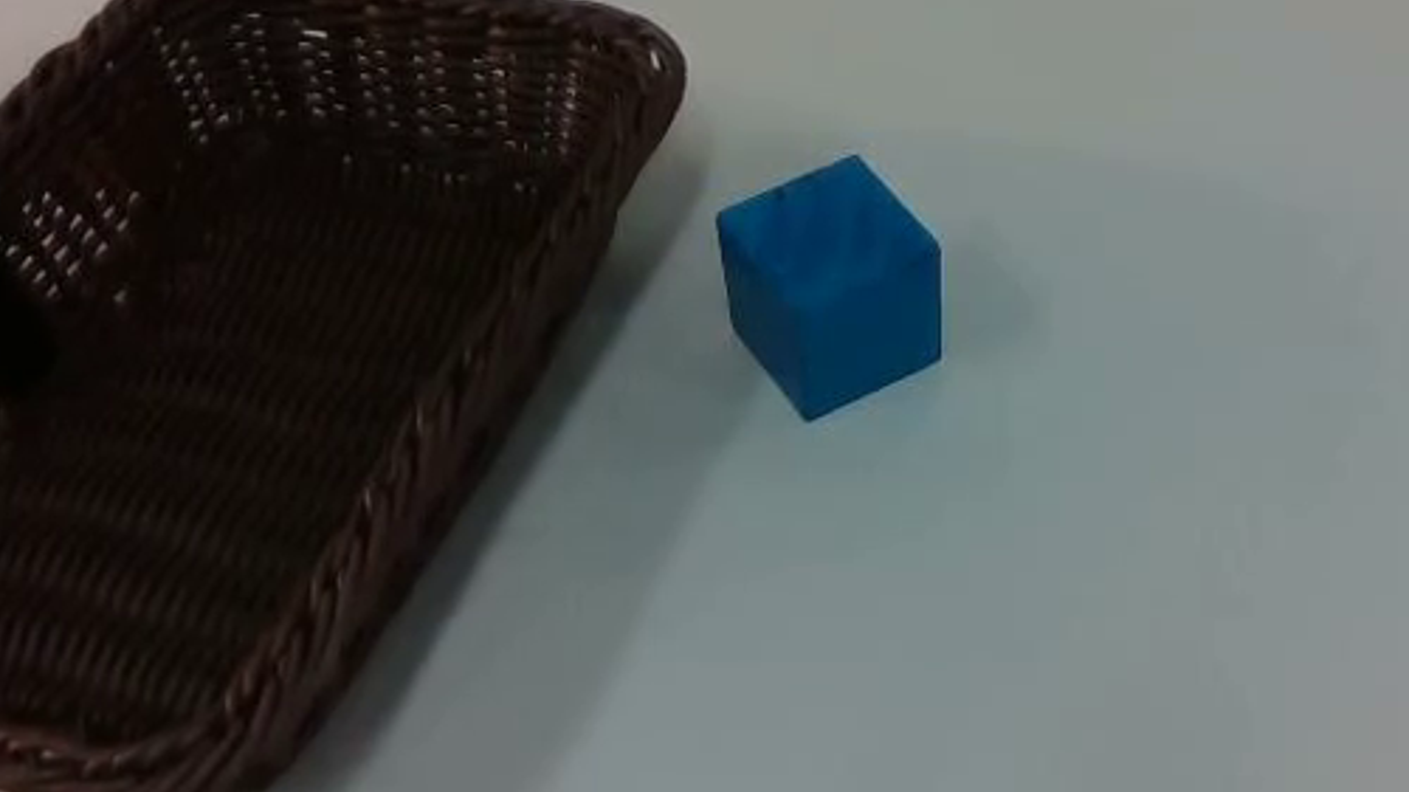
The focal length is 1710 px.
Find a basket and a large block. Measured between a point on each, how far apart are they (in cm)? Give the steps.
Basket: at (246, 353), depth ≈ 52.4 cm
Large block: at (829, 286), depth ≈ 47.9 cm
Offset in the image plane ≈ 17.8 cm
Depth offset = 52.4 − 47.9 = 4.5 cm
Straight-line distance = √(offset in the image plane² + depth offset²) = √(17.8² + 4.5²) = 18.4 cm
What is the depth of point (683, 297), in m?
0.55
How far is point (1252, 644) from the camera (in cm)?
45.2
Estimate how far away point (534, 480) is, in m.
0.50
